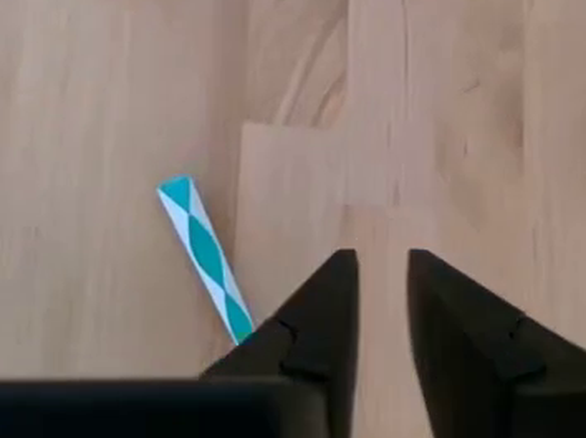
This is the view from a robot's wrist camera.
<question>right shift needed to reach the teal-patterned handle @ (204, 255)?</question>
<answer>No.</answer>
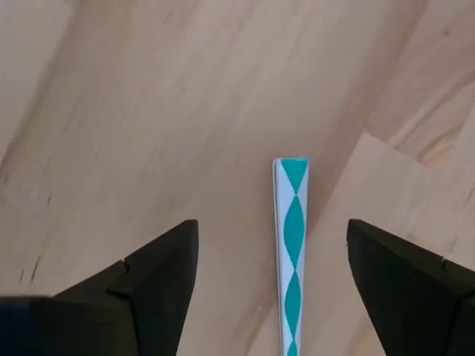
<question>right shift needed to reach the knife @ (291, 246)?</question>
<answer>Yes.</answer>
